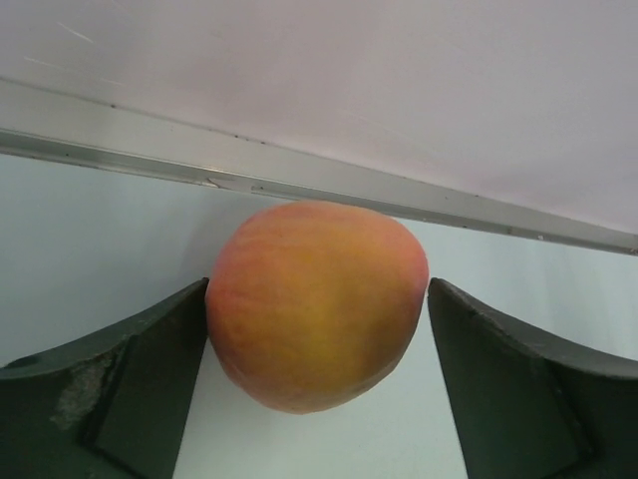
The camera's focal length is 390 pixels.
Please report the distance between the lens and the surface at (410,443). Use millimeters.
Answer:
Somewhere near 188 mm.
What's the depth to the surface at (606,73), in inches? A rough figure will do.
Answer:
I'd say 7 in.
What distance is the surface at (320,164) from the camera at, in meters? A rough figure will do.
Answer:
Maybe 0.23 m.
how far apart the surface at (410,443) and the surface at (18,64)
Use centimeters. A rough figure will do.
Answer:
Roughly 23 cm.
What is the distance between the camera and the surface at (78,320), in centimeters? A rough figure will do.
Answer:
Somewhere near 12 cm.
